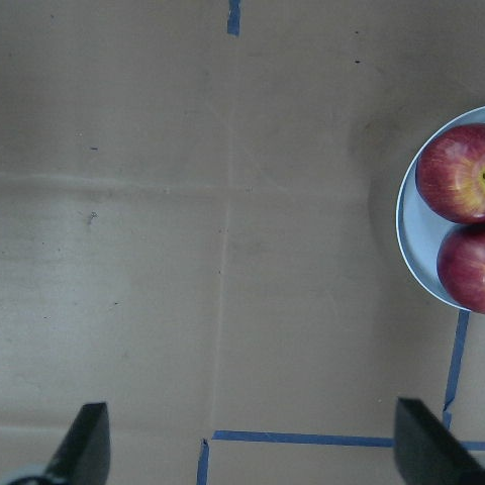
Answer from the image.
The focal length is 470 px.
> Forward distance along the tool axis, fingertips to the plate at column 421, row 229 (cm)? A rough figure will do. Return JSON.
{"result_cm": 26}
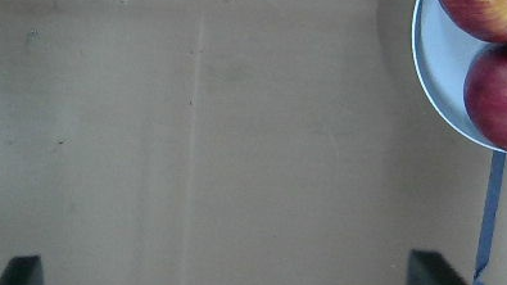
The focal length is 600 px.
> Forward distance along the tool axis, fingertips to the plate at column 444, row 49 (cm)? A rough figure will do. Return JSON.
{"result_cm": 27}
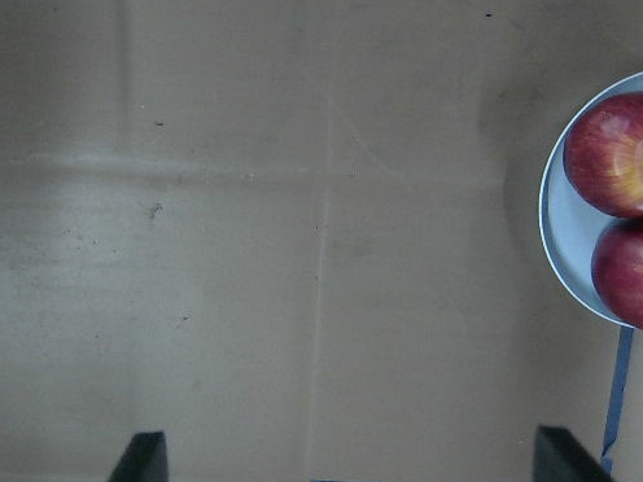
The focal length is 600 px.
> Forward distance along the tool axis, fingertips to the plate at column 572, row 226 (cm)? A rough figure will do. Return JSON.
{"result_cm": 27}
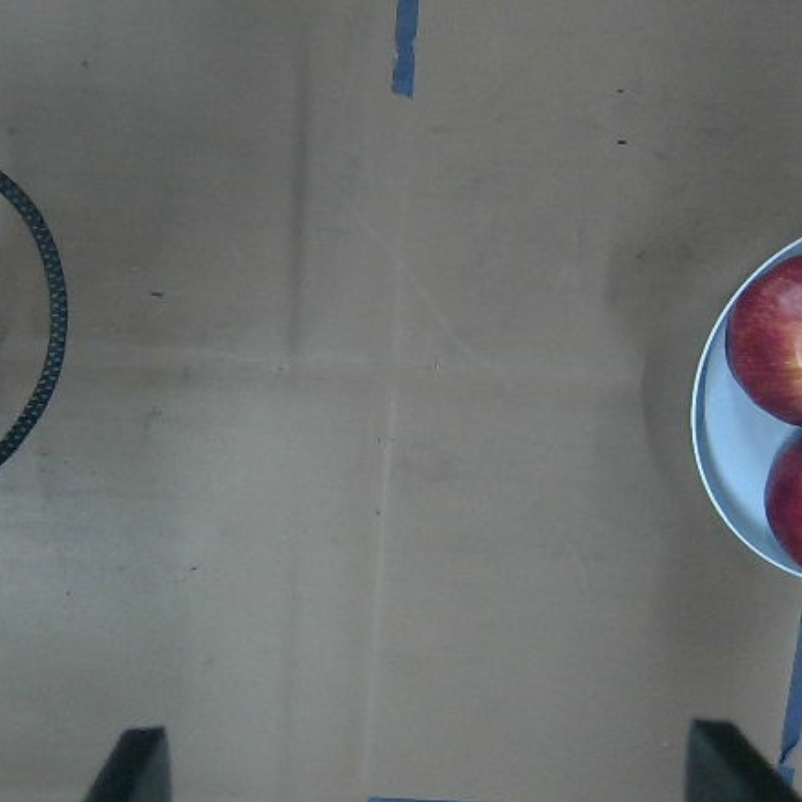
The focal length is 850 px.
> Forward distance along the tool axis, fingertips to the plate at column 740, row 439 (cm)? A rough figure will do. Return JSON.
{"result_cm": 27}
